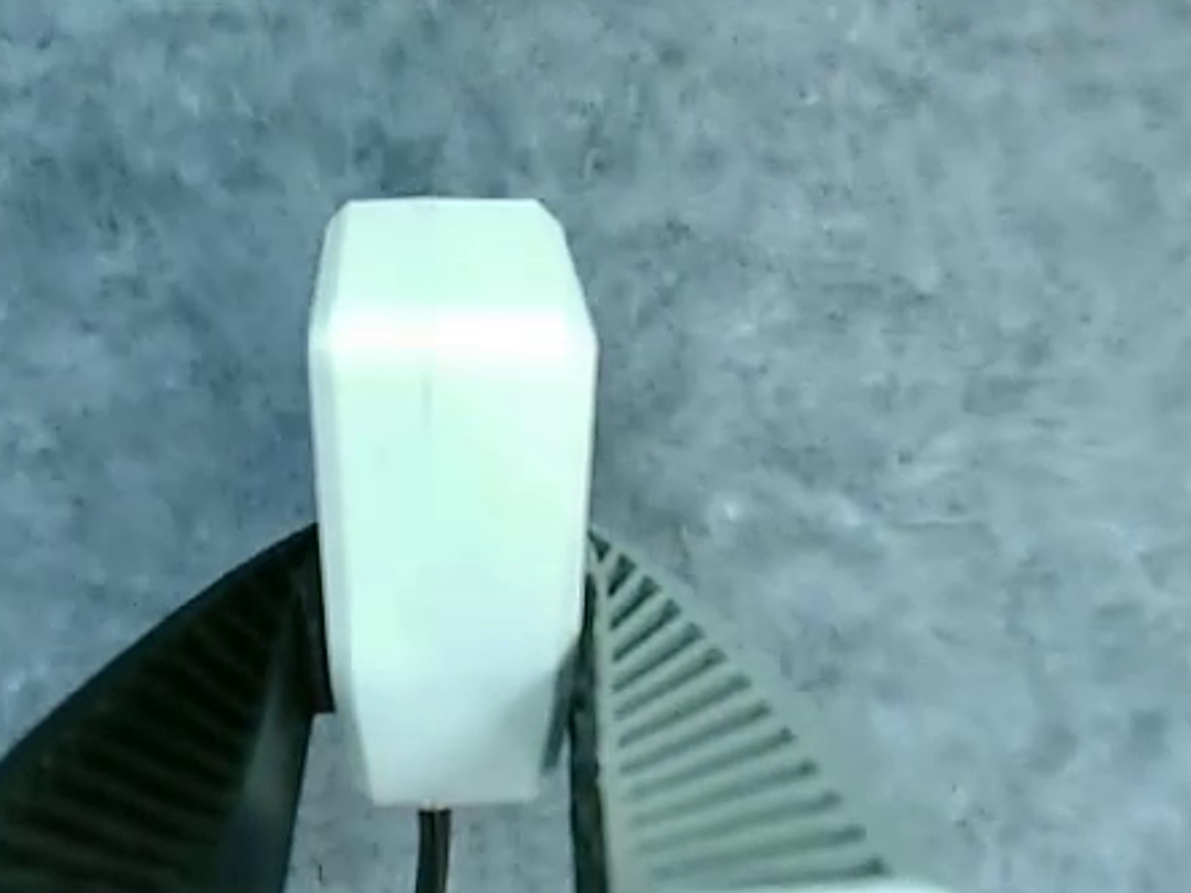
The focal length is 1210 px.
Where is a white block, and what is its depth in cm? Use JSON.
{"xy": [451, 339], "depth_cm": 9.3}
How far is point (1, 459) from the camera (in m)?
0.135
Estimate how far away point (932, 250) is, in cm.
12.2
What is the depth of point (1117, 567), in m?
0.135
